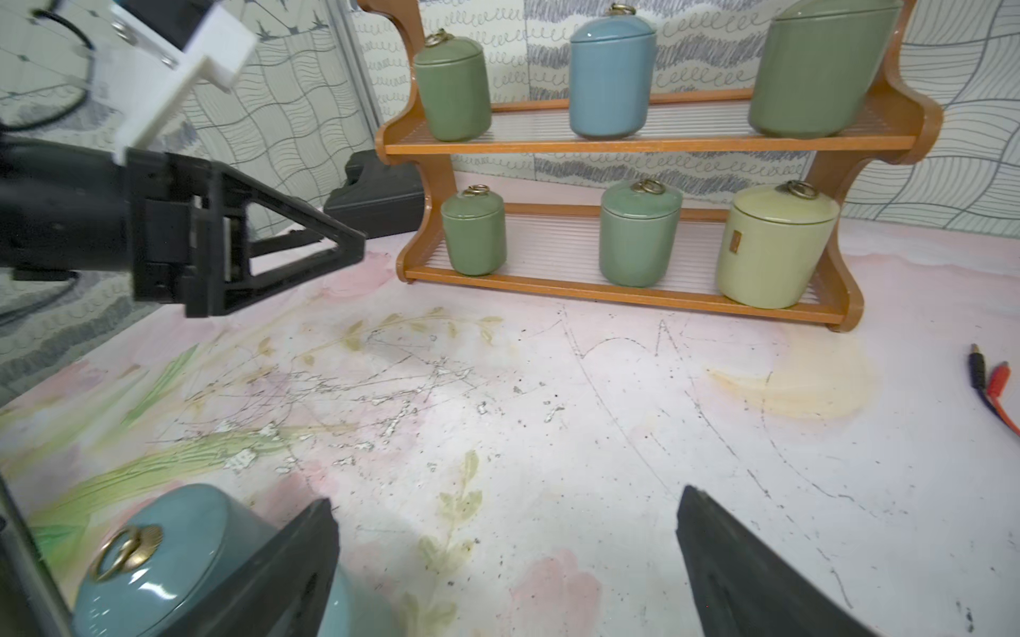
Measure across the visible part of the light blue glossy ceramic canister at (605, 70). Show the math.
Real size: about 7.2 cm
Edge pixels: (569, 69), (652, 72)
Size in pixels = sqrt((652 - 569)^2 + (72 - 69)^2) = 83 px
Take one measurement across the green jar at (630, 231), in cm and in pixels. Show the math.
Real size: about 7.4 cm
Edge pixels: (600, 228), (674, 236)
Size in pixels = sqrt((674 - 600)^2 + (236 - 228)^2) = 74 px
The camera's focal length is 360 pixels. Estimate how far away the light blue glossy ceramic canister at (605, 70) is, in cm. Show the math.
Depth = focal length * real size / size in pixels = 360 * 7.2 / 83 = 31.2 cm
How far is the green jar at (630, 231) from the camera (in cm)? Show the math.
Depth = focal length * real size / size in pixels = 360 * 7.4 / 74 = 36.0 cm
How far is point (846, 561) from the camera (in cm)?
22.4
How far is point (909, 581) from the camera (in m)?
0.21
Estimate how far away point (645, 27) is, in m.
0.29
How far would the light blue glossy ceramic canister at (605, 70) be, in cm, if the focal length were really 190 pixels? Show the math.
Depth = focal length * real size / size in pixels = 190 * 7.2 / 83 = 16.5 cm
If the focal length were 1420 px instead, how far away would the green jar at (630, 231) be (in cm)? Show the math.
Depth = focal length * real size / size in pixels = 1420 * 7.4 / 74 = 142.0 cm
